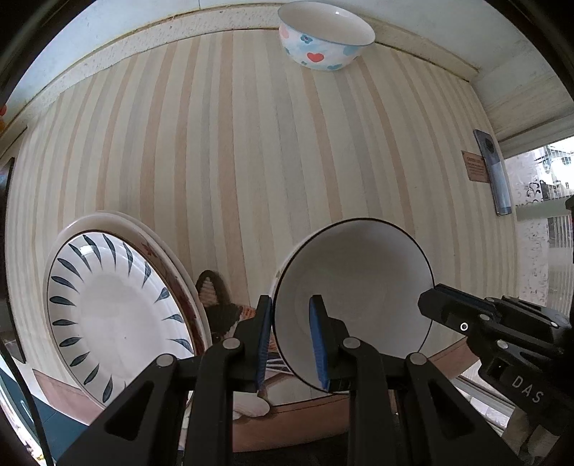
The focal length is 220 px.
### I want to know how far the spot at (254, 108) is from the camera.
0.206 metres or so.

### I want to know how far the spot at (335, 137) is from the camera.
0.218 metres or so.

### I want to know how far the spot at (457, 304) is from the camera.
0.100 metres or so.

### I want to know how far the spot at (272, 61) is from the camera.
0.209 metres or so.

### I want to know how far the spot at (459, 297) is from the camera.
0.105 metres or so.

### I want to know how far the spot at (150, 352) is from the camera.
0.183 metres or so.

